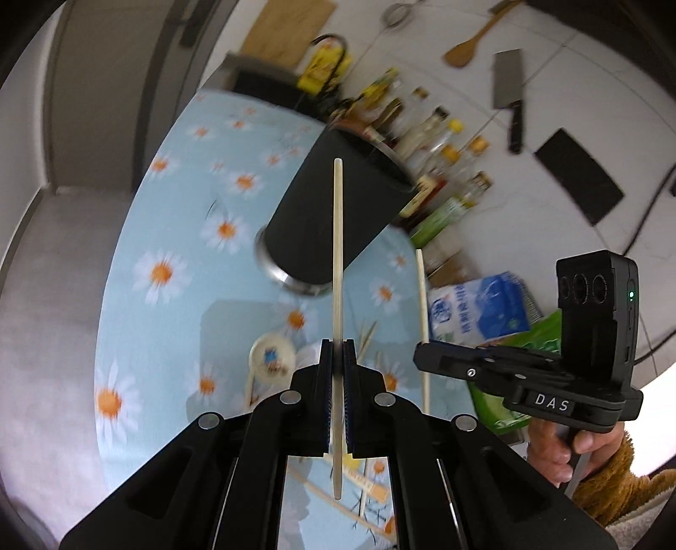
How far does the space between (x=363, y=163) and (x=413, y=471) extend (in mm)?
190

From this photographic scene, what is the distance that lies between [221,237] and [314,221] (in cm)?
12.1

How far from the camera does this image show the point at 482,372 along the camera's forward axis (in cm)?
13.3

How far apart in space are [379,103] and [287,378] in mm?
696

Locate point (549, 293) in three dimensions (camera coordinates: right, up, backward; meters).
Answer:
(0.339, -0.017, -0.321)

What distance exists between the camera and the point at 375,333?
32.5 centimetres

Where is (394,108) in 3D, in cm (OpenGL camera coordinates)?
(13.0, 41.5, -51.3)

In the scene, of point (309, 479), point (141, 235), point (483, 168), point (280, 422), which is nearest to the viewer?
point (280, 422)

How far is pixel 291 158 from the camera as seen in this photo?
17.93 inches

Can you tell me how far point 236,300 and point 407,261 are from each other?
316 mm

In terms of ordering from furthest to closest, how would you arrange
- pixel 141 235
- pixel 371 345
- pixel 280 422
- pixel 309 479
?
pixel 371 345, pixel 141 235, pixel 309 479, pixel 280 422

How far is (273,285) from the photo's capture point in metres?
0.281

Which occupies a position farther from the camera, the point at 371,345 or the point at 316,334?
the point at 371,345

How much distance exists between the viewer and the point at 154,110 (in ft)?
2.494

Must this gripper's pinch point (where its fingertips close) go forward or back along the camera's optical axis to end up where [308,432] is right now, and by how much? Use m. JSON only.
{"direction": "back", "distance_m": 0.062}

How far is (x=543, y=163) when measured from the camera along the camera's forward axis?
1.040 ft

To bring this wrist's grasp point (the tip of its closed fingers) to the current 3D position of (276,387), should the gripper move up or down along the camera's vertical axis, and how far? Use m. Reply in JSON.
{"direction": "down", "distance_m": 0.058}

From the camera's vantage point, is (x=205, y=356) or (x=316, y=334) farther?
(x=316, y=334)

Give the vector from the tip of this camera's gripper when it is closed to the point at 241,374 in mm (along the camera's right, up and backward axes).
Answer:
(-86, -46, -78)

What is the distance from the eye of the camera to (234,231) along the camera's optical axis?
0.953ft

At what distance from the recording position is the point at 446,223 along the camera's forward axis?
1.478ft

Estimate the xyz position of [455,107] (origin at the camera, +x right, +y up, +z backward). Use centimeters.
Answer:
(27.6, 41.9, -47.6)

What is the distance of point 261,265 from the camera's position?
0.934 ft

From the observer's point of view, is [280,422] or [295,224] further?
[295,224]

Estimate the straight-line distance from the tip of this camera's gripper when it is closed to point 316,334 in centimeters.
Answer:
14.9

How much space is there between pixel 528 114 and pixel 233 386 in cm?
63.4

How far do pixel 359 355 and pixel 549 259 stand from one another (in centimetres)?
34.4
